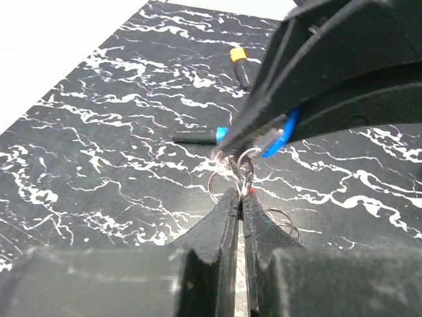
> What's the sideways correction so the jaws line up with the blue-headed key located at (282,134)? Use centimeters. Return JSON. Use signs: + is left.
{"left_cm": -2.0}
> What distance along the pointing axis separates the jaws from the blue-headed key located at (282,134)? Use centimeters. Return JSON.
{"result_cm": 1.4}
